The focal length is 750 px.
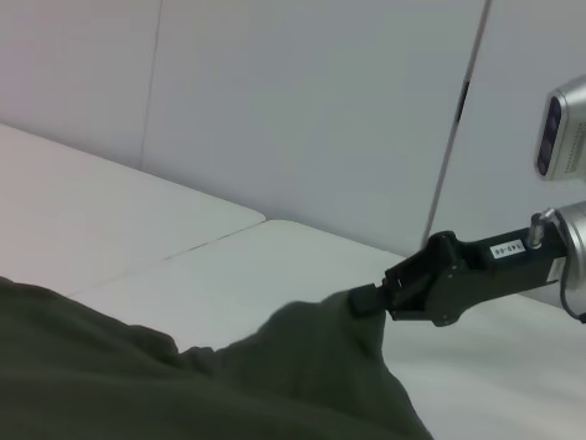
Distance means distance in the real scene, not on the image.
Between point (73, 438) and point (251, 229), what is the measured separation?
44.6 centimetres

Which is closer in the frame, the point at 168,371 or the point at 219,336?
the point at 168,371

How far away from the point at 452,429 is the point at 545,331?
0.251 m

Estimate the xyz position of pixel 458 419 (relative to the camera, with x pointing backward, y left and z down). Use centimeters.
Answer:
(-52.1, -11.5, 13.9)

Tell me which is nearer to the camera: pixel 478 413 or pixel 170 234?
pixel 478 413

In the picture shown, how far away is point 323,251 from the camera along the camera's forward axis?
31.88 inches

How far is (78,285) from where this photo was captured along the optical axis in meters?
0.603

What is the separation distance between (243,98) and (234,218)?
145 millimetres

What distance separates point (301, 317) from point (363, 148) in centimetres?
34.1

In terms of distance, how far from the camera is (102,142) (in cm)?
99.3

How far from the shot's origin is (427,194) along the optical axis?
2.714ft

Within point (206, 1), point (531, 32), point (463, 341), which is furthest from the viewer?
point (206, 1)

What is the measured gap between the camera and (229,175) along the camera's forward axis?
0.927 m

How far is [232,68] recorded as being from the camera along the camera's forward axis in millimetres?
894

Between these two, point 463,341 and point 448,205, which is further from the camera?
point 448,205

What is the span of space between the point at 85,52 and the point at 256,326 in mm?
531

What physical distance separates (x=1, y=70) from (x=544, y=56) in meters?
0.692

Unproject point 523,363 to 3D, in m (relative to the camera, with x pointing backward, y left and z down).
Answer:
(-0.633, -0.195, 0.121)

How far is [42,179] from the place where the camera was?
850 millimetres

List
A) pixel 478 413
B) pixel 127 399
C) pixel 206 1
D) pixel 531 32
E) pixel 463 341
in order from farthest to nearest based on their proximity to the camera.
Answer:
1. pixel 206 1
2. pixel 531 32
3. pixel 463 341
4. pixel 478 413
5. pixel 127 399

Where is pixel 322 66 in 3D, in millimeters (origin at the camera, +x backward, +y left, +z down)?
(-846, -33, -171)

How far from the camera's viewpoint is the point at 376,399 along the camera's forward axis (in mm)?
488

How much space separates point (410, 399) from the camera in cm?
50.8
